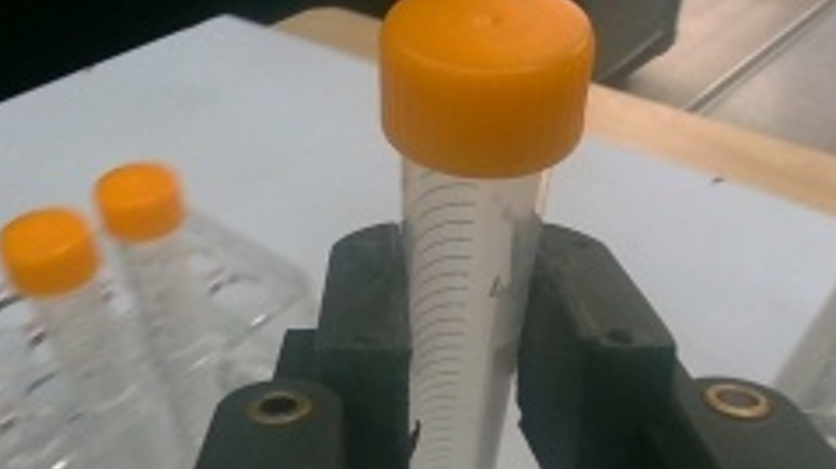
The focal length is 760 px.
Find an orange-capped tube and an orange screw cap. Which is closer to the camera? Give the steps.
Orange-capped tube: pixel (487, 40), depth: about 6.3 cm
Orange screw cap: pixel (47, 246), depth: about 16.8 cm
Compare the depths: 6.3 < 16.8
Closer to the camera: orange-capped tube
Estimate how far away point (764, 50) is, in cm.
219.5
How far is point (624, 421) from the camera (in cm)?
7.6
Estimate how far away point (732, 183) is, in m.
0.401
